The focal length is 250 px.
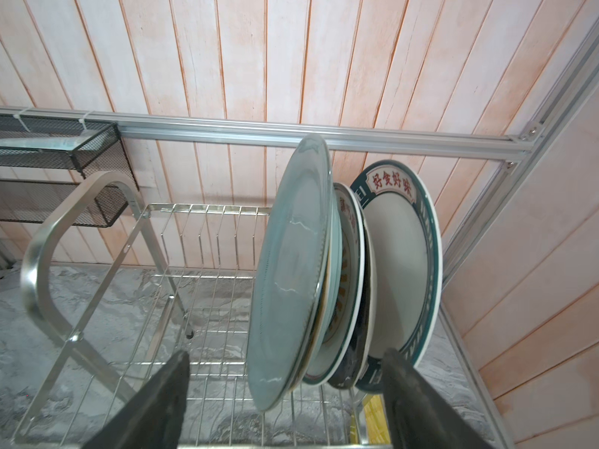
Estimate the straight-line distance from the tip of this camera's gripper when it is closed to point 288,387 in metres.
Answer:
0.086

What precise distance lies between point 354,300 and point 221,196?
0.464 metres

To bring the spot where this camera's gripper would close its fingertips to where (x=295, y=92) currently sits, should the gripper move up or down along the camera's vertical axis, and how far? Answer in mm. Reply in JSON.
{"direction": "up", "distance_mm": 269}

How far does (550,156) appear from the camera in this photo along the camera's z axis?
0.470m

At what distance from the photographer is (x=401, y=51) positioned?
1.343ft

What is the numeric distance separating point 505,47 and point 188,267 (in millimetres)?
783

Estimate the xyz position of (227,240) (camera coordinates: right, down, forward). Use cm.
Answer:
(-19.0, 4.0, 64.5)

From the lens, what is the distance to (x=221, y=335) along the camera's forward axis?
55.5cm

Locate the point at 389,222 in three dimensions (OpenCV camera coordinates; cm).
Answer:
(8.7, -0.2, 25.0)

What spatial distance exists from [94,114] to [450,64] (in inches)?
24.01

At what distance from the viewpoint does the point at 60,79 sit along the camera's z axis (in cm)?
40.6

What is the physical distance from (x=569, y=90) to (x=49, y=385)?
73.8 centimetres

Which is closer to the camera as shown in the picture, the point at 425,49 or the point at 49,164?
the point at 49,164

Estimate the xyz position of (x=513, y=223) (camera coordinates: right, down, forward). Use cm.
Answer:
(43.2, -0.1, 53.6)

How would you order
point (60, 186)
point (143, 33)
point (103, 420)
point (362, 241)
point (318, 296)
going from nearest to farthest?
point (318, 296) < point (362, 241) < point (143, 33) < point (103, 420) < point (60, 186)

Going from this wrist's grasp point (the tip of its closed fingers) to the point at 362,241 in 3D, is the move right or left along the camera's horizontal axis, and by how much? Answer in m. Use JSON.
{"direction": "right", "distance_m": 0.051}

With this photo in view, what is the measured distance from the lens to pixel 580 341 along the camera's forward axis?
1.411 ft

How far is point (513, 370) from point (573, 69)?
0.512 metres

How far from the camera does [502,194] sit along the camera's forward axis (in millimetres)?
534

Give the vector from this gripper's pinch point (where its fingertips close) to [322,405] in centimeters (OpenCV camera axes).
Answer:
(4.8, 26.6, 38.2)

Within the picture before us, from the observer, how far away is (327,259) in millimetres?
153

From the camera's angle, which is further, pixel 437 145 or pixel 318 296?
pixel 437 145

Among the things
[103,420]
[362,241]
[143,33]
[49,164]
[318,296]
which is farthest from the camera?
[103,420]

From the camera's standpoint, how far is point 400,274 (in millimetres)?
222

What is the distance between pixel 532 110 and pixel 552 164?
0.315 ft

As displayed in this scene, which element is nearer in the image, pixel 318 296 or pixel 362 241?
pixel 318 296

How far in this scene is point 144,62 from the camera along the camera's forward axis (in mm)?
402
